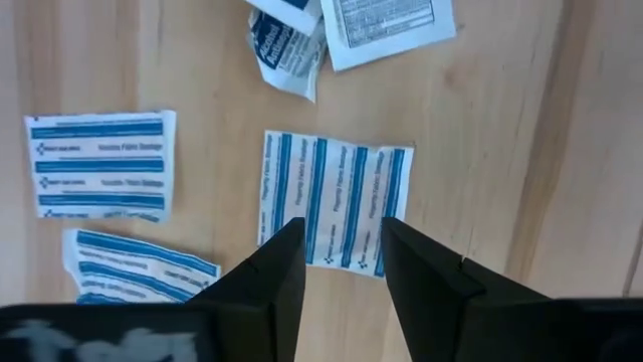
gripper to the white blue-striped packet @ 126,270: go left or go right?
left
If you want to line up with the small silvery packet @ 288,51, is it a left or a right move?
left
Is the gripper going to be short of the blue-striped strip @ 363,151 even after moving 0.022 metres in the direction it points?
yes
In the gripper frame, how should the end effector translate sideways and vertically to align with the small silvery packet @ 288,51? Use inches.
0.9 inches to the left and 2.3 inches up
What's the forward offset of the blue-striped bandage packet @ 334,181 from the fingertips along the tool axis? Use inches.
roughly 1.6 inches
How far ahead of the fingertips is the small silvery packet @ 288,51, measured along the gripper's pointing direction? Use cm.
roughly 5.2 centimetres
